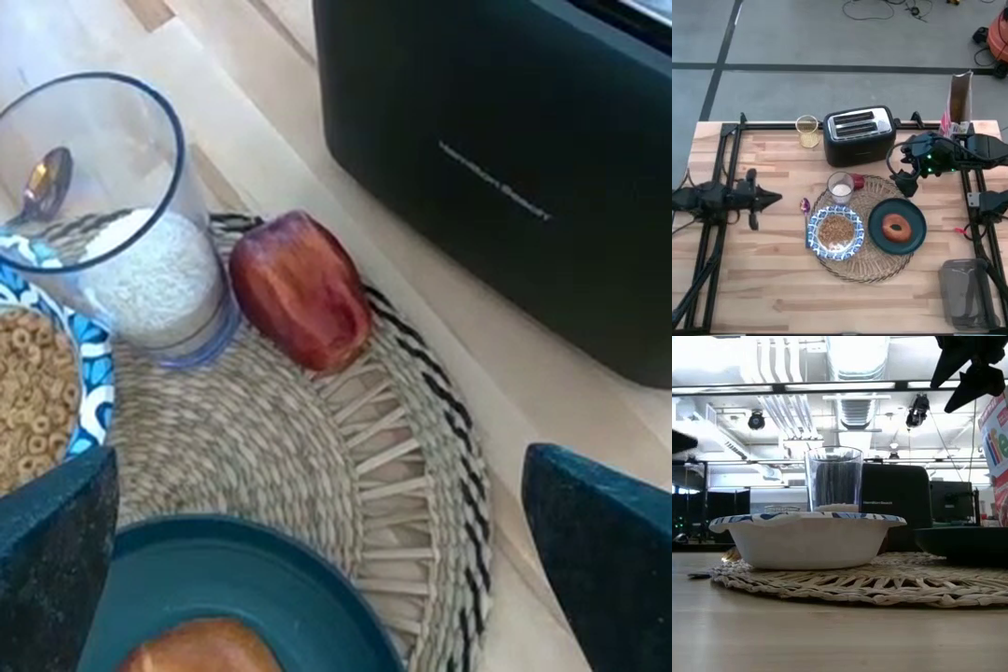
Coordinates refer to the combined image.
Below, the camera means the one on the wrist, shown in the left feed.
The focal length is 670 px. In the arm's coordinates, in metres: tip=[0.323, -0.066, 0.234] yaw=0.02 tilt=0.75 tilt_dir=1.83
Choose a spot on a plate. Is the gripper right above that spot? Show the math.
Plate: at (297, 598)
Going straight down, the gripper lands at: (398, 574)
Error right in the image: about -0.046 m
Error up in the image: about -0.012 m
Image right, in the arm's axes = (cos(yaw), sin(yaw)) = (cos(0.02), sin(0.02)) = (1.000, 0.020)
Image up, in the arm's axes = (-sin(yaw), cos(yaw)) = (-0.020, 1.000)
Move = error right * image right + error up * image up = -0.046 * (1.000, 0.020) + (-0.012) * (-0.020, 1.000) = (-0.046, -0.013) m
Goal = tip + move = (0.323, -0.066) + (-0.046, -0.013) = (0.277, -0.079) m
Length of the move = sqrt((-0.046)^2 + (-0.013)^2) = 0.048 m
Lined up (within 0.02 m)? 0.048 >= 0.02, so no
